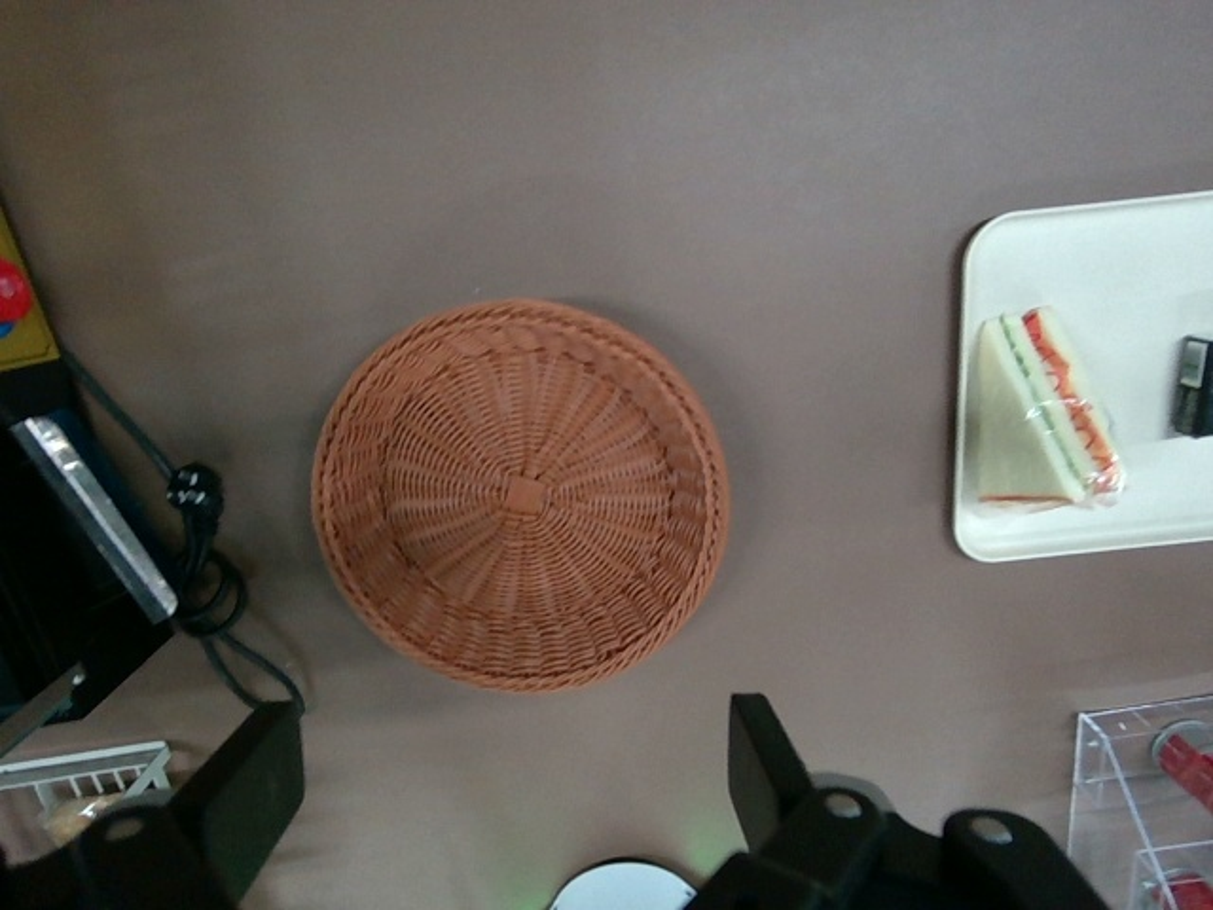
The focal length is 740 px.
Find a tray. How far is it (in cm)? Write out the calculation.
Location: (1081, 539)
Edge pixels: (1082, 205), (1082, 552)
Size in pixels = 552 - 205 = 347 px
True size: about 26.8 cm
Distance = focal length * true size / size in pixels = 740 * 26.8 / 347 = 57.2 cm
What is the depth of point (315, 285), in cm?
52.3
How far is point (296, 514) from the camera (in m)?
0.574
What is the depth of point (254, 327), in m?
0.531
